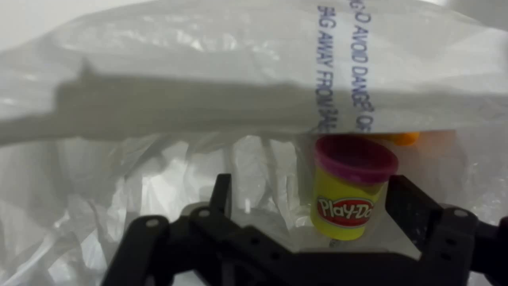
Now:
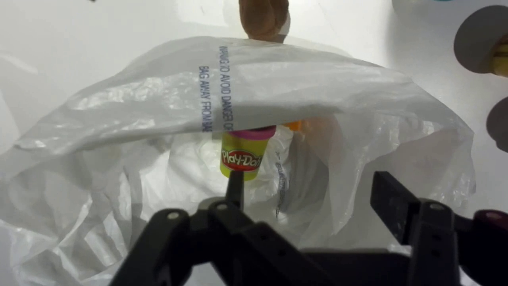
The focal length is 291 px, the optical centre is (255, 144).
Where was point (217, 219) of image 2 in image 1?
on the gripper
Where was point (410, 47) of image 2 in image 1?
out of view
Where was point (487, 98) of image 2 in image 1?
out of view
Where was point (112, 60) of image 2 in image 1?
out of view
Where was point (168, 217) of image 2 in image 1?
on the gripper
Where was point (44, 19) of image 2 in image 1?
out of view
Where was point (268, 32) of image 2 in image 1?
out of view
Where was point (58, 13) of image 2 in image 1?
out of view
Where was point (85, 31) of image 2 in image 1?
out of view
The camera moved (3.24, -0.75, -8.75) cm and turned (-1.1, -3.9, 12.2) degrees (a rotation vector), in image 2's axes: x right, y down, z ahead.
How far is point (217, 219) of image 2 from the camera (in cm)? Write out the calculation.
In image 1: it moves with the camera, so can't triangulate
Depth by eye: about 11.2 cm
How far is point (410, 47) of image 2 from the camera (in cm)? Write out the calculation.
In image 1: out of view, so can't triangulate
Depth by eye: about 25.2 cm
